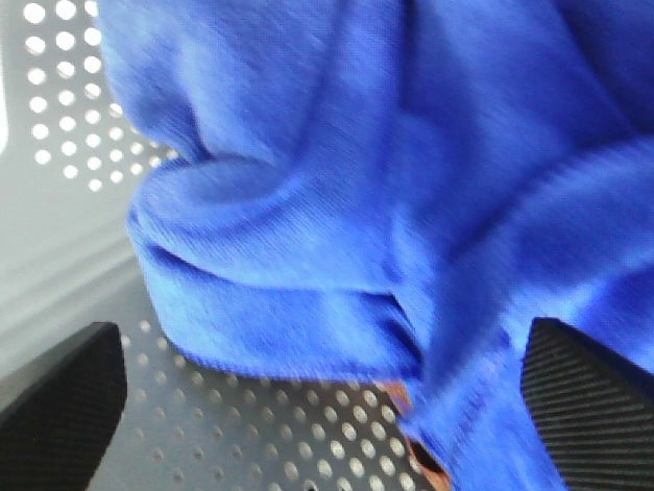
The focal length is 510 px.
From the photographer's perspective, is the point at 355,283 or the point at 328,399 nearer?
the point at 355,283

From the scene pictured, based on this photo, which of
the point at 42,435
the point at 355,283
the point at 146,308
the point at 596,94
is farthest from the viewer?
the point at 146,308

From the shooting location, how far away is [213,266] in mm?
167

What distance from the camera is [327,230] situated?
0.158 m

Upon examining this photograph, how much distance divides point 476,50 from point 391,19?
0.97 inches

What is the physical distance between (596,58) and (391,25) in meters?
0.053

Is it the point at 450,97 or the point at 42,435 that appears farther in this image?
the point at 450,97

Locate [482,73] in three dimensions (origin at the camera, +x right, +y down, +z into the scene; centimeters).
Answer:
(4.2, -4.6, 13.7)

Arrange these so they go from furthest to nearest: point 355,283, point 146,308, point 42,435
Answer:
point 146,308 > point 355,283 > point 42,435

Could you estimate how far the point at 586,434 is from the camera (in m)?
0.100

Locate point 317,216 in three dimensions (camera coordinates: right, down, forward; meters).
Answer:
(-0.003, -0.009, 0.156)

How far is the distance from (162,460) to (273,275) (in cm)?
8.6

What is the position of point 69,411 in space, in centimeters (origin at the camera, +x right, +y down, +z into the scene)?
(-4.7, 3.0, 9.7)

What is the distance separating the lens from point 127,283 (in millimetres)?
226

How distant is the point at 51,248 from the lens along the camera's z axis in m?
0.200

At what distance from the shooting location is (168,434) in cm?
20.0

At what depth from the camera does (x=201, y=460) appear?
200mm

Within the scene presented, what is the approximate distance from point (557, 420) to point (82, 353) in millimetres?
96

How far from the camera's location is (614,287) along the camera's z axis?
0.134 metres

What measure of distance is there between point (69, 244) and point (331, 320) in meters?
0.109

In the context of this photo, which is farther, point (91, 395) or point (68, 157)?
point (68, 157)

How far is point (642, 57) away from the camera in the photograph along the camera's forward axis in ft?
0.402

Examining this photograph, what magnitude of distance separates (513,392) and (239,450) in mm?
107
